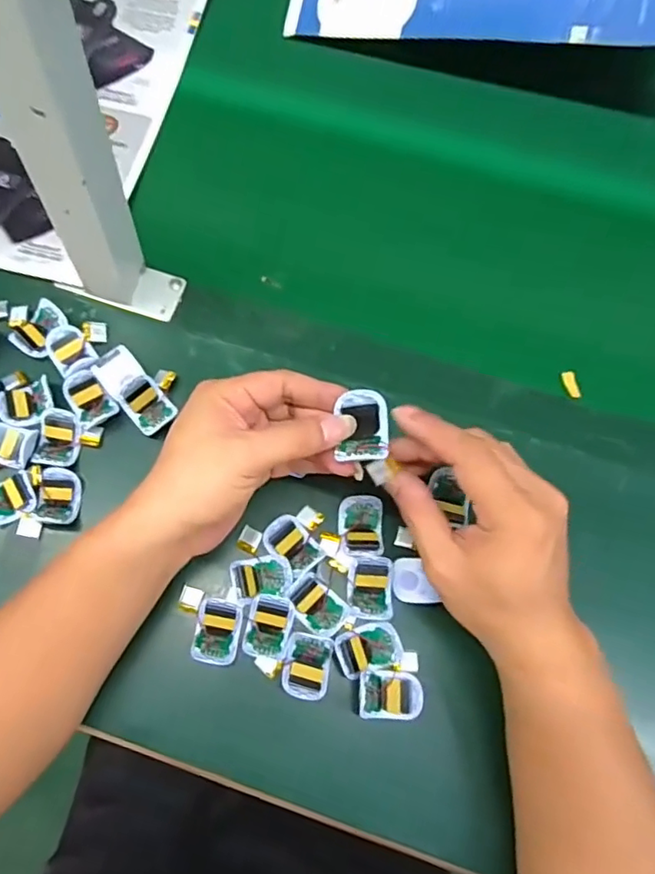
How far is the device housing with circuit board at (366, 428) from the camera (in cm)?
32.8
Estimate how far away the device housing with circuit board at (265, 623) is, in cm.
38.8
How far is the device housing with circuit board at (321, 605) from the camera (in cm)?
38.8
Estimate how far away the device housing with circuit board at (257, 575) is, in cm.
38.8
